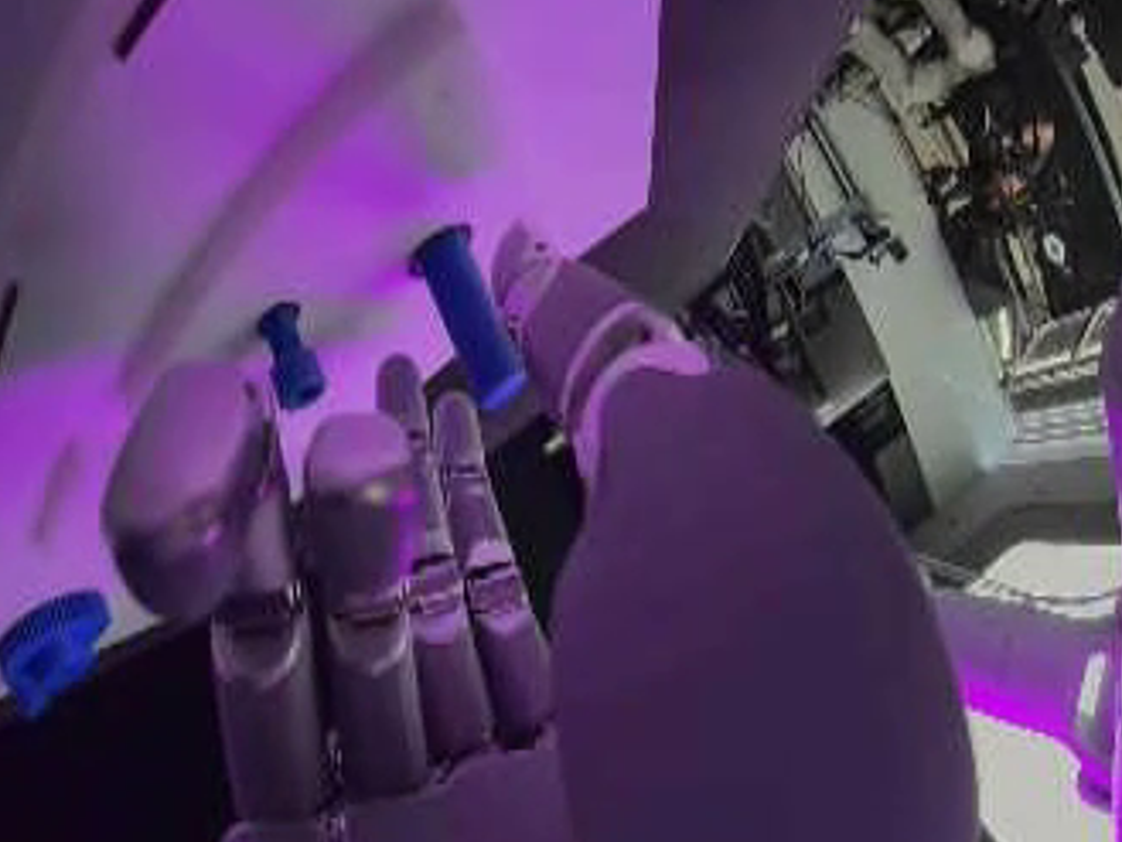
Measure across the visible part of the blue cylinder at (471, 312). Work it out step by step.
Actual size: about 4.4 cm
Opposite edges: (435, 237), (512, 396)
Size in the image = sqrt((512 - 435)^2 + (396 - 237)^2) = 177 px
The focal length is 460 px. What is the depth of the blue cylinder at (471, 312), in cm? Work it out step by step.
Depth = focal length * actual size / size in the image = 460 * 4.4 / 177 = 11.4 cm
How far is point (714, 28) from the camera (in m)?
0.12
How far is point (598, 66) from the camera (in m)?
0.11
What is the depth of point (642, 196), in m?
0.21
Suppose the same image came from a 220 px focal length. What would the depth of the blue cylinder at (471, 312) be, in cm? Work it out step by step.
Depth = focal length * actual size / size in the image = 220 * 4.4 / 177 = 5.5 cm
